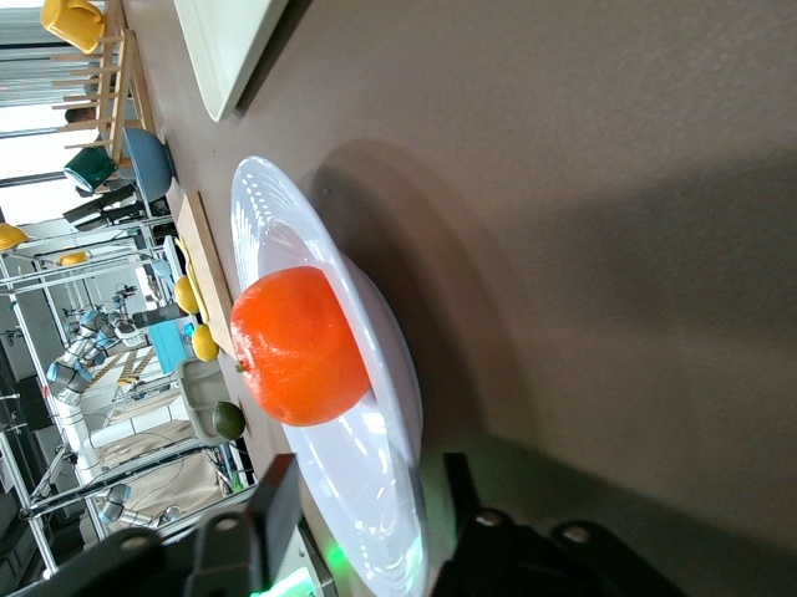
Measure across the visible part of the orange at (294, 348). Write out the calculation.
Actual size ≈ 6.8 cm
Endpoints: (264, 276), (325, 420)
Apparent size = √((325 - 264)² + (420 - 276)²) = 156 px
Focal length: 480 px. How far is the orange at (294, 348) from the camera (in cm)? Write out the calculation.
Depth = focal length × actual size / apparent size = 480 × 6.8 / 156 = 20.9 cm
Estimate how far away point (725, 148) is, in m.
0.079
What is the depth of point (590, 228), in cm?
10.7
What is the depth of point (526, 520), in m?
0.162
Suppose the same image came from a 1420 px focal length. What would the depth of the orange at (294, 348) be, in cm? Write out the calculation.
Depth = focal length × actual size / apparent size = 1420 × 6.8 / 156 = 61.9 cm
